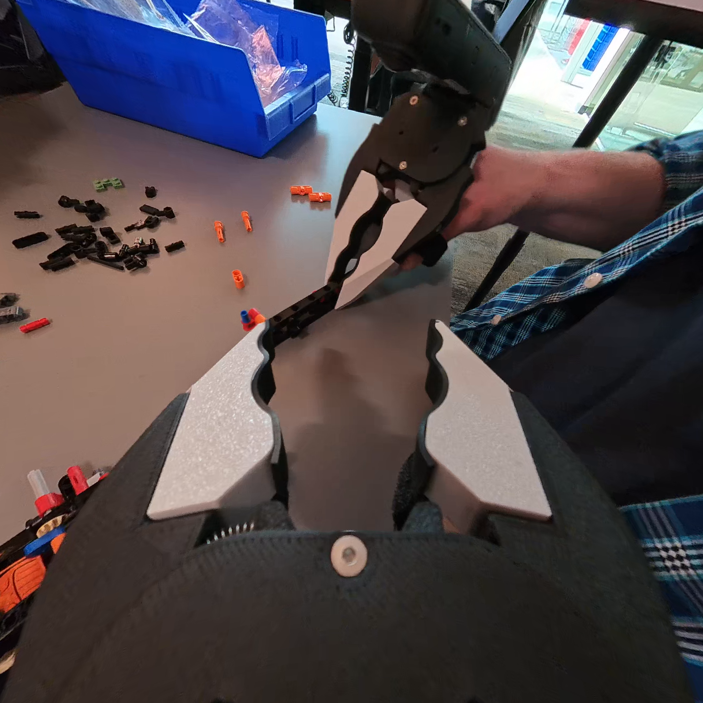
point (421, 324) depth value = 10in
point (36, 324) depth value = 8in
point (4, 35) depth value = 14in
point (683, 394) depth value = 5in
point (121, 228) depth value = 11in
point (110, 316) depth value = 9in
